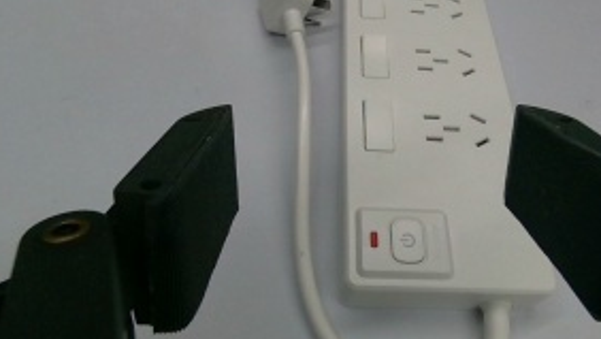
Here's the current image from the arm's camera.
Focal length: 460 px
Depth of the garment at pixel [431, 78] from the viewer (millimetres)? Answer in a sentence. I'd need a view that shows the garment, and this one doesn't.
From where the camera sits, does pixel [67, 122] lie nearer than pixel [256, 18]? yes
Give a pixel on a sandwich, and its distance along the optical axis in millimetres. I don't see any sandwich in this image.
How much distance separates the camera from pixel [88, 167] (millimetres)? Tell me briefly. About 233 millimeters from the camera.
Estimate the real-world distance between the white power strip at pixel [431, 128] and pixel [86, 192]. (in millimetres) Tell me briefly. About 166 millimeters, straight-line.
